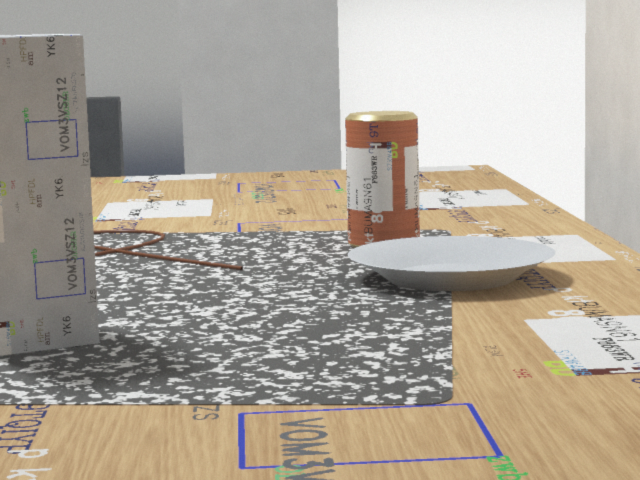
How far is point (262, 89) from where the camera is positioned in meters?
3.42

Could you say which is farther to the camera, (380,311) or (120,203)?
(120,203)

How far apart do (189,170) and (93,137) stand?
2.586 ft

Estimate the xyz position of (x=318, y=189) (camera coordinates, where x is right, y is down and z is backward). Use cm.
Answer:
(-0.2, -6.2, -169.4)

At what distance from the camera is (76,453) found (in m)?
0.68

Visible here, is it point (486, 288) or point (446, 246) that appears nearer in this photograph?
point (486, 288)

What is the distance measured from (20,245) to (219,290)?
233 millimetres

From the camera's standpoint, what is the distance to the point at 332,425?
71.9 cm

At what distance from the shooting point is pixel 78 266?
2.943 feet

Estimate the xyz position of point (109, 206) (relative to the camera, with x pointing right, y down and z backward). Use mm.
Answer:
(-243, -39, -1591)

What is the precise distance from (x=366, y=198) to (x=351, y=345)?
0.36m

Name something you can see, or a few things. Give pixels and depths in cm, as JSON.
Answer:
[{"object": "can", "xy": [382, 176], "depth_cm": 122.2}]

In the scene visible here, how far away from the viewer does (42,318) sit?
89.2cm

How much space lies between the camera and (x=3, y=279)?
87.7 cm

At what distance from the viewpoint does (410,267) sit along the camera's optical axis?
1133 mm

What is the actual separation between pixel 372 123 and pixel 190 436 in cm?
55.9

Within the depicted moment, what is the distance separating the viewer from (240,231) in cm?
137.9

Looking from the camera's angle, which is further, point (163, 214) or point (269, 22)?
point (269, 22)
